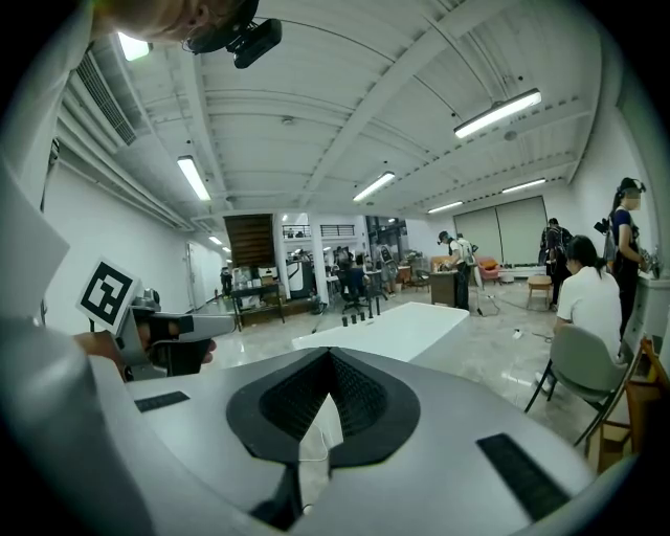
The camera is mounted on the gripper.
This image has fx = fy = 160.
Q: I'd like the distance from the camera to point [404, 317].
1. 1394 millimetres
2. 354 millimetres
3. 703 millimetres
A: 1
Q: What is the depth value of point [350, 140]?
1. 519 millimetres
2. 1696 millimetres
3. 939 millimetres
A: 2
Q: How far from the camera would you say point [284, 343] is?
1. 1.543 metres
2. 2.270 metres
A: 2
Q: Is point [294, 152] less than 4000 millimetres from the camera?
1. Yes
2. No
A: 1
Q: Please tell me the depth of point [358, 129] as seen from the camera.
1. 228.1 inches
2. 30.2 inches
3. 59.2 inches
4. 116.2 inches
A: 3
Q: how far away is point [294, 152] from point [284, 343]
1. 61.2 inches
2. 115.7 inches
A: 2
